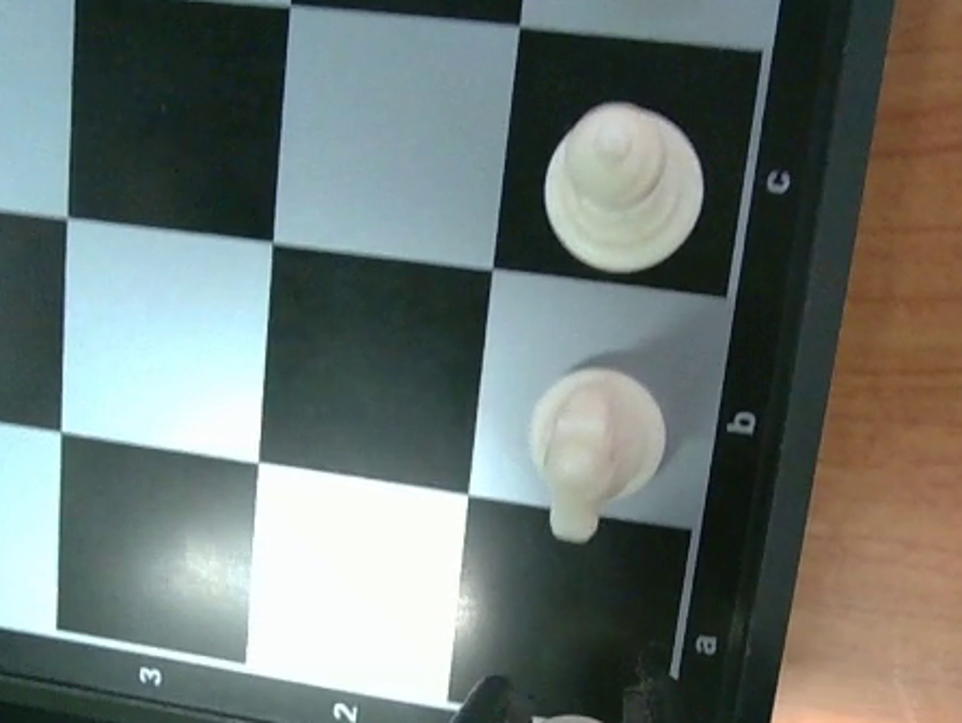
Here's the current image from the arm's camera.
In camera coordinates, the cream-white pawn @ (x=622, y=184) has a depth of 4 inches.
